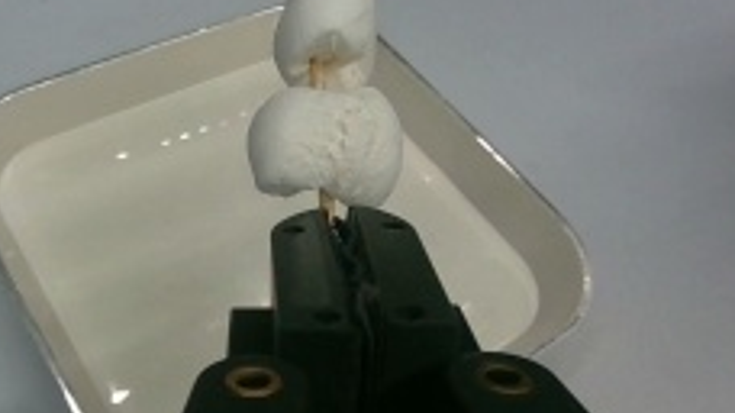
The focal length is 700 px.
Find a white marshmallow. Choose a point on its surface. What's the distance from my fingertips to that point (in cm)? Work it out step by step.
Where the fingertips would meet: at (330, 292), depth ≈ 11.4 cm
White marshmallow: at (323, 137), depth ≈ 9.5 cm
Forward = object depth − fingertip depth = 9.5 − 11.4 = -1.9 cm
Right of the fingertips ≈ -0.2 cm
Down from the fingertips ≈ -2.2 cm
Total distance = √(forward² + right² + down²) = √((-1.9)² + (-0.2)² + (-2.2)²) = 2.9 cm
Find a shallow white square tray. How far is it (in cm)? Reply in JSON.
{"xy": [127, 214], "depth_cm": 21.8}
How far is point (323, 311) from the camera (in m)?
0.08
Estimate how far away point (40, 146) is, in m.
0.23
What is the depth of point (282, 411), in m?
0.07
